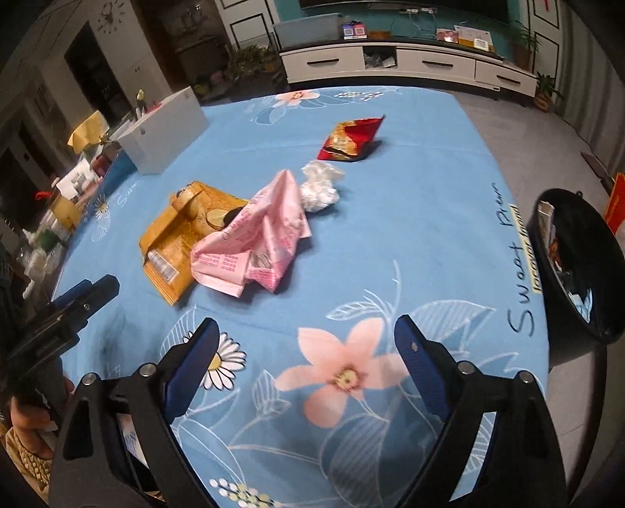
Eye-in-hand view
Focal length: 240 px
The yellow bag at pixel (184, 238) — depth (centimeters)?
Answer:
Maybe 21.7cm.
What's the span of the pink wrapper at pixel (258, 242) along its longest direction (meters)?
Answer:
About 0.103m.
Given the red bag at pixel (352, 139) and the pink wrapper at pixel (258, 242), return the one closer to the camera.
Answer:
The pink wrapper is in front.
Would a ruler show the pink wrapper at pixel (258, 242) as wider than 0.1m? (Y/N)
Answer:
N
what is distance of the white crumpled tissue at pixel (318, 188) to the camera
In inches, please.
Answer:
It's about 9.0in away.
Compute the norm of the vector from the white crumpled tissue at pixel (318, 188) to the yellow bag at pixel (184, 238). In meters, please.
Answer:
0.143m
